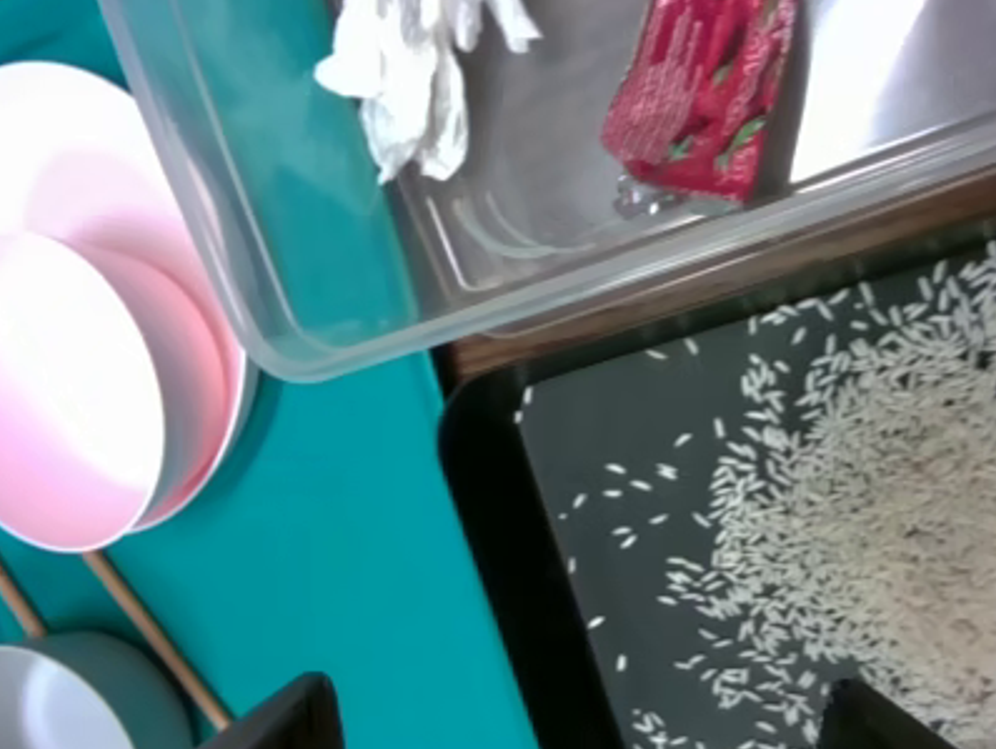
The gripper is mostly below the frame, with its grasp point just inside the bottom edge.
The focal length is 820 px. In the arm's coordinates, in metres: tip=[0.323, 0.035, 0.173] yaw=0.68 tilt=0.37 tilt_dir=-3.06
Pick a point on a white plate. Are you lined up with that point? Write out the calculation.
White plate: pixel (36, 161)
Going straight down, the gripper lands at: (749, 415)
Offset right in the image ≈ -0.291 m
Offset up in the image ≈ 0.084 m
Image right, in the arm's axes = (cos(yaw), sin(yaw)) = (cos(0.68), sin(0.68)) = (0.778, 0.629)
Image up, in the arm's axes = (-sin(yaw), cos(yaw)) = (-0.629, 0.778)
Move = offset right * image right + offset up * image up = -0.291 * (0.778, 0.629) + 0.084 * (-0.629, 0.778) = (-0.279, -0.118) m
Target = tip + move = (0.323, 0.035) + (-0.279, -0.118) = (0.044, -0.083) m
Distance to move = sqrt((-0.279)^2 + (-0.118)^2) = 0.303 m
Lined up (within 0.02 m)? 0.303 >= 0.02, so no
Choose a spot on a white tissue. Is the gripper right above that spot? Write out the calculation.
White tissue: pixel (409, 21)
Going straight down, the gripper lands at: (749, 415)
Offset right in the image ≈ -0.098 m
Offset up in the image ≈ 0.115 m
Image right, in the arm's axes = (cos(yaw), sin(yaw)) = (cos(0.68), sin(0.68)) = (0.778, 0.629)
Image up, in the arm's axes = (-sin(yaw), cos(yaw)) = (-0.629, 0.778)
Move = offset right * image right + offset up * image up = -0.098 * (0.778, 0.629) + 0.115 * (-0.629, 0.778) = (-0.149, 0.028) m
Target = tip + move = (0.323, 0.035) + (-0.149, 0.028) = (0.174, 0.063) m
Distance to move = sqrt((-0.149)^2 + 0.028^2) = 0.152 m
Lined up (within 0.02 m)? 0.152 >= 0.02, so no
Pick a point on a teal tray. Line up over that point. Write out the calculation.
Teal tray: pixel (309, 574)
Going straight down, the gripper lands at: (749, 415)
Offset right in the image ≈ -0.175 m
Offset up in the image ≈ -0.081 m
Image right, in the arm's axes = (cos(yaw), sin(yaw)) = (cos(0.68), sin(0.68)) = (0.778, 0.629)
Image up, in the arm's axes = (-sin(yaw), cos(yaw)) = (-0.629, 0.778)
Move = offset right * image right + offset up * image up = -0.175 * (0.778, 0.629) + (-0.081) * (-0.629, 0.778) = (-0.085, -0.173) m
Target = tip + move = (0.323, 0.035) + (-0.085, -0.173) = (0.238, -0.138) m
Distance to move = sqrt((-0.085)^2 + (-0.173)^2) = 0.193 m
Lined up already (within 0.02 m)? 0.193 >= 0.02, so no
